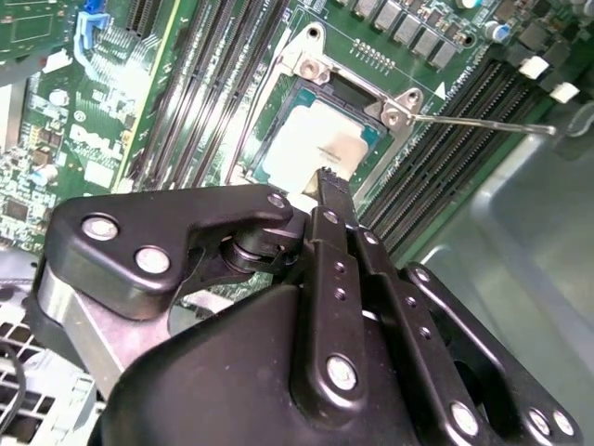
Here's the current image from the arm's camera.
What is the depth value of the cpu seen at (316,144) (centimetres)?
Approx. 18.0 cm
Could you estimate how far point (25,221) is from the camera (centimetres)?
Approx. 21.3 cm
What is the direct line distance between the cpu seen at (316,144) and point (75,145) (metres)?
Approx. 0.124 m
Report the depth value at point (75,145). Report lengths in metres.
Approx. 0.188 m
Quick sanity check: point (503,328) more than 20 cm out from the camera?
No
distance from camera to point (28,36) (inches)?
Approx. 4.7 in
